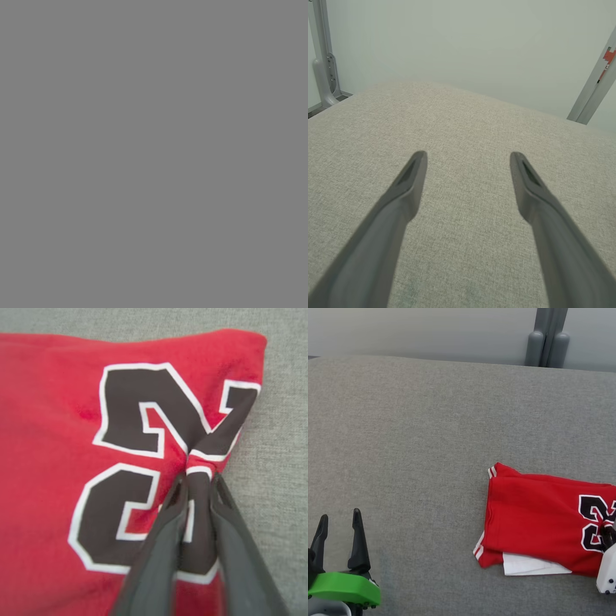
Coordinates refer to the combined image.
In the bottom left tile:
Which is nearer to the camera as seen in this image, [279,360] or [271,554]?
[271,554]

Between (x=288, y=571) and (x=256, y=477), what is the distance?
1.65 inches

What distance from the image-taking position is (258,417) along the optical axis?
102 mm

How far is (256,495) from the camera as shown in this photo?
9.2 centimetres

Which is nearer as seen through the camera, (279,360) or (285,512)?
(285,512)

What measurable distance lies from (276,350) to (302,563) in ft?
0.37

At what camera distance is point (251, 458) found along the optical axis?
0.318 ft

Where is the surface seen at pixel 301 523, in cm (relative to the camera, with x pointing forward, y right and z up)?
(8.2, 6.3, -2.7)

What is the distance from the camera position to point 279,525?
0.09 metres

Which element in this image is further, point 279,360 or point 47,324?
point 47,324

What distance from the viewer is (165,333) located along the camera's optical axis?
14.0 centimetres

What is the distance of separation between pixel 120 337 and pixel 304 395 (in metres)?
0.13

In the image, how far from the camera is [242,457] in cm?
9.8

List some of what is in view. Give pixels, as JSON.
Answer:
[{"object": "garment", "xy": [22, 449]}]

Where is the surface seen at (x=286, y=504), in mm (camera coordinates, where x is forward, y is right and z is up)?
(86, 59, -19)

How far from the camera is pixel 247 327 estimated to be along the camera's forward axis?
0.404 feet

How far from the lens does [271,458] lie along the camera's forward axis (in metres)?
0.09
